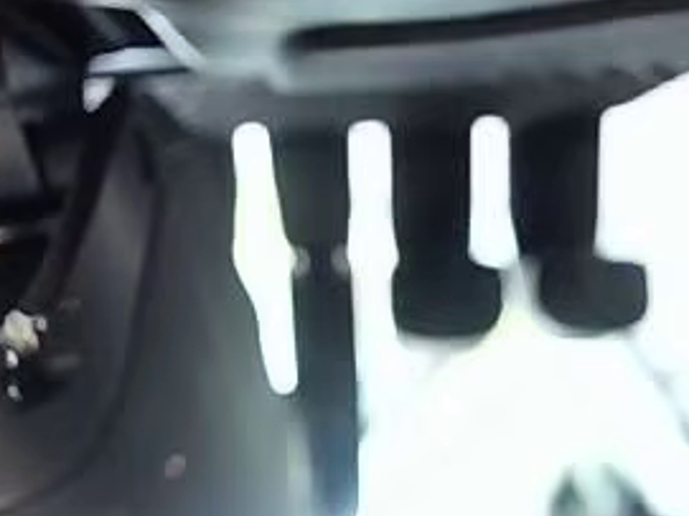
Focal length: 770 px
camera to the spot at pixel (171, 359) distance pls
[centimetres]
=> around 6.5 cm
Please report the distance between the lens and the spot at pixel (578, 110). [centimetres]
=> around 7.9 cm
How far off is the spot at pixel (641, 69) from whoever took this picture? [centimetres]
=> around 7.1 cm
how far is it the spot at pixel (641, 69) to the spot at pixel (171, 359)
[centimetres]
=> around 4.9 cm
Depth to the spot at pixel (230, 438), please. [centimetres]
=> around 7.3 cm
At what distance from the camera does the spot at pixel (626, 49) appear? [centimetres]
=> around 6.6 cm
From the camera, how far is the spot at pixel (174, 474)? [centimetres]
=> around 6.6 cm
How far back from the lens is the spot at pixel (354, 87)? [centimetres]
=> around 6.9 cm
